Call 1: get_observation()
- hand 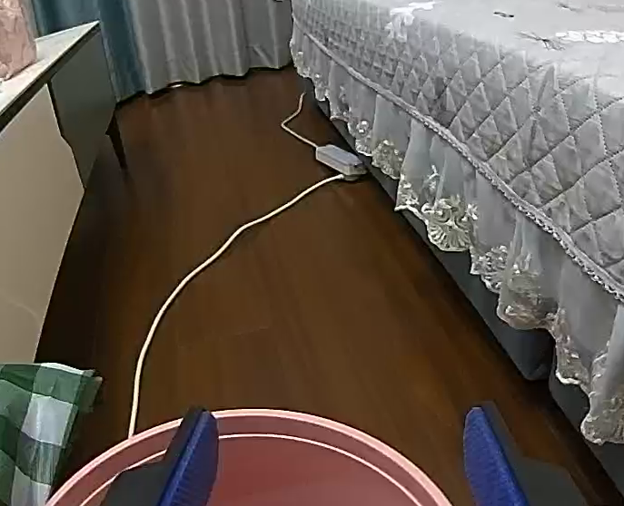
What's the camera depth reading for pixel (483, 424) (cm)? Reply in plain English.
Measured from the camera, pixel (483, 424) is 10.7 centimeters away.

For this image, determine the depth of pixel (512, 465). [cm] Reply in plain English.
The image puts pixel (512, 465) at a depth of 9.1 centimeters.

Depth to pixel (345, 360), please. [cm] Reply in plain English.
The distance between the lens and pixel (345, 360) is 74.6 centimeters.

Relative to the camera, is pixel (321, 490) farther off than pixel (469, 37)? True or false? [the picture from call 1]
false

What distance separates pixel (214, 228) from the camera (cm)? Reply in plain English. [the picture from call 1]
The camera sees pixel (214, 228) at a depth of 109.8 centimeters.

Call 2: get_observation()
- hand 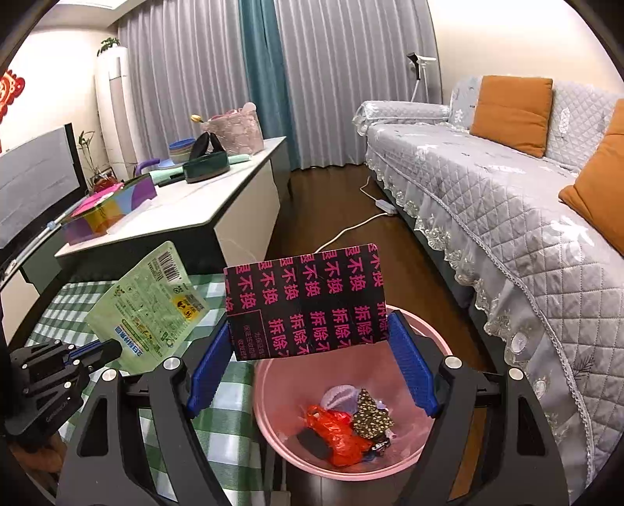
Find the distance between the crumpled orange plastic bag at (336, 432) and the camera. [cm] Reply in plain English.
The distance between the lens and the crumpled orange plastic bag at (336, 432) is 31.3 centimeters.

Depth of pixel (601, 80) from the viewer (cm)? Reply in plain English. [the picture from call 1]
The estimated depth of pixel (601, 80) from the camera is 37.3 centimeters.

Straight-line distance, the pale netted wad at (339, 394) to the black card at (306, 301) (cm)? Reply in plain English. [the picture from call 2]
As the crow flies, the pale netted wad at (339, 394) to the black card at (306, 301) is 34.6 centimeters.

